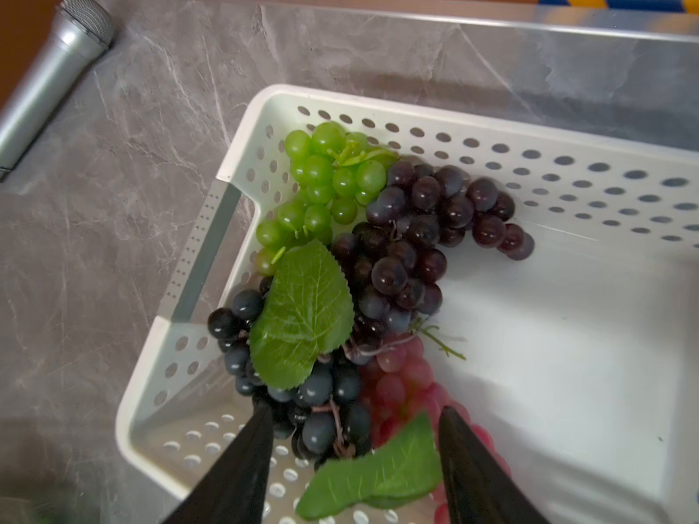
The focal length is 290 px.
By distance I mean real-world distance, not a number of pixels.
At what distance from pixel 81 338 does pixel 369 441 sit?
0.293m

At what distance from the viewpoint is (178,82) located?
0.326m

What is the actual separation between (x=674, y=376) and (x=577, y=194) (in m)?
0.112

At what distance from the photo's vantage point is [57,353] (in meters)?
0.288

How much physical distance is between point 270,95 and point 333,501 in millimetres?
205

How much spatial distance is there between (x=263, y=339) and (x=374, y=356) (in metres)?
0.066

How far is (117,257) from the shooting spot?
29.5cm

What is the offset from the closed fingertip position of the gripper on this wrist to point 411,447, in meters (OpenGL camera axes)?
(0.024, -0.026, -0.032)

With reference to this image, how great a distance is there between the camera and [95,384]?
0.271 metres

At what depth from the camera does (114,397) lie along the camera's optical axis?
263mm

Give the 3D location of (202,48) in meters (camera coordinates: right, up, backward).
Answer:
(-0.164, 0.223, -0.328)

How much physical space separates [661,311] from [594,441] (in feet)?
0.279

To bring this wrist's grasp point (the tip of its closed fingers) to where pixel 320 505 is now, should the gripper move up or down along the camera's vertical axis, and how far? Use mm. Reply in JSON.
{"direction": "down", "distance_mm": 50}

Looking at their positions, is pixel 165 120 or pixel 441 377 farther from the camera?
pixel 165 120

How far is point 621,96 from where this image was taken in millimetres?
210

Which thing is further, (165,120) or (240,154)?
(165,120)

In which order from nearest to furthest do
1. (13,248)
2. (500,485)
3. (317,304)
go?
(500,485)
(317,304)
(13,248)

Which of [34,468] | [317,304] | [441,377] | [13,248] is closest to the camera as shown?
[317,304]

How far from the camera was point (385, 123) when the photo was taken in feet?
0.570

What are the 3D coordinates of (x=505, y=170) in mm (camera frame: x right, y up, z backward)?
(92, 50, -171)

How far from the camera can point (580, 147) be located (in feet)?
0.447

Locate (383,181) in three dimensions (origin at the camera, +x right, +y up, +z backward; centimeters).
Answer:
(2.1, 4.6, -17.9)

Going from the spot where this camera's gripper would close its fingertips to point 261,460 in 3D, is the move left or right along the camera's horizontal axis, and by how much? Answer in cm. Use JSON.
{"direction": "left", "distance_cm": 2.8}

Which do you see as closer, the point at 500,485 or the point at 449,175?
the point at 500,485

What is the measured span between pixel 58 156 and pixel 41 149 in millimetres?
33

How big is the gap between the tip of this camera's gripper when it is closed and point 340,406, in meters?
0.075

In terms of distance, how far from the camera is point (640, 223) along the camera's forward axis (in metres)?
0.167
